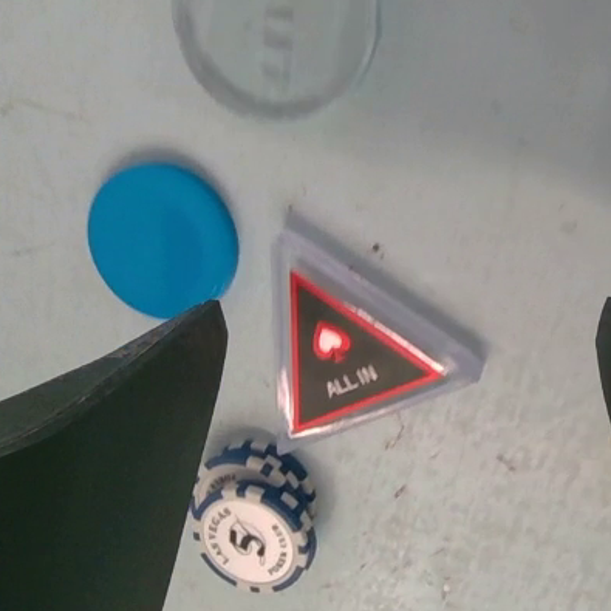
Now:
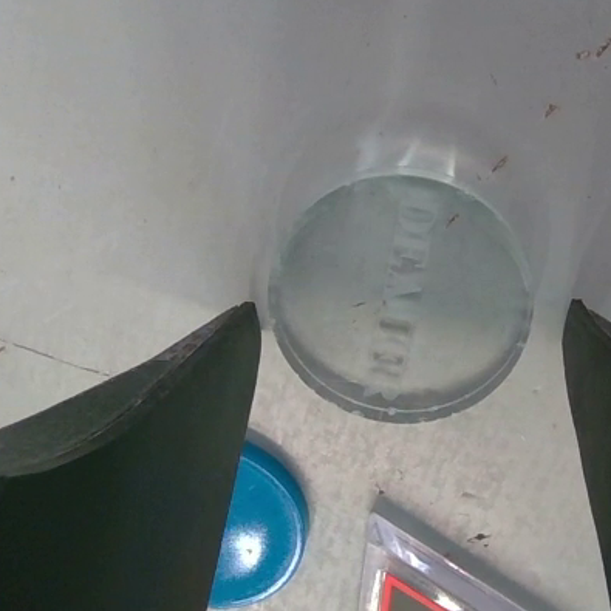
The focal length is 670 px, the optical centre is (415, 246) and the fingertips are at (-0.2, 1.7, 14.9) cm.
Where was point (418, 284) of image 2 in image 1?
[289, 4]
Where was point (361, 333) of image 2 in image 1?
[253, 52]
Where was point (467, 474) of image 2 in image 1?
[357, 187]
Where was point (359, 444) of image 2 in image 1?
[269, 162]
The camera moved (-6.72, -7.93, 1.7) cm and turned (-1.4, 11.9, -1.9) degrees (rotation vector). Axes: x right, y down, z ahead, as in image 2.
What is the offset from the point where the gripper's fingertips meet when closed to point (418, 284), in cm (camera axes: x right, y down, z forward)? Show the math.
Same point in image 1: (289, 4)
Lens distortion: small
Corrected for the turn = (289, 4) rotated by (1.4, -11.9, 1.9) degrees = (144, -37)
Disparity in y = -37 − 284 = -321 px
Pixels from centre = -37 − 246 = -283 px
Depth = (focal length × move down − pixels from centre × move ahead) / disparity = (670 × (-7.93) − (-283) × 1.7) / (-321) = (-5313.1 − (-481.1)) / (-321) = -4832 / (-321) = 15.1 cm
Right of the camera = (x − centre x) × depth / focal length = (418 − 415) × 15.1 / 670 = 0.1 cm
Down from the camera = (y − centre y) × depth / focal length = (284 − 246) × 15.1 / 670 = 0.9 cm
From the fingertips = (right, down, depth) − fingertips = (0.1, 0.9, 15.1) − (-0.2, 1.7, 14.9) = (0.3, -0.8, 0.2) cm
Between the fingers? maybe
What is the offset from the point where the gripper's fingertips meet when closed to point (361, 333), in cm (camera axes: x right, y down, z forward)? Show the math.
Same point in image 1: (253, 52)
Lens distortion: small
Corrected for the turn = (253, 52) rotated by (1.4, -11.9, 1.9) degrees = (101, 10)
Disparity in y = 10 − 333 = -323 px
Pixels from centre = 10 − 246 = -236 px
Depth = (focal length × move down − pixels from centre × move ahead) / disparity = (670 × (-7.93) − (-236) × 1.7) / (-323) = (-5313.1 − (-401.2)) / (-323) = -4911.9 / (-323) = 15.2 cm
Right of the camera = (x − centre x) × depth / focal length = (361 − 415) × 15.2 / 670 = -1.2 cm
Down from the camera = (y − centre y) × depth / focal length = (333 − 246) × 15.2 / 670 = 2.0 cm
From the fingertips = (right, down, depth) − fingertips = (-1.2, 2.0, 15.2) − (-0.2, 1.7, 14.9) = (-1.0, 0.3, 0.3) cm
Between the fingers? yes
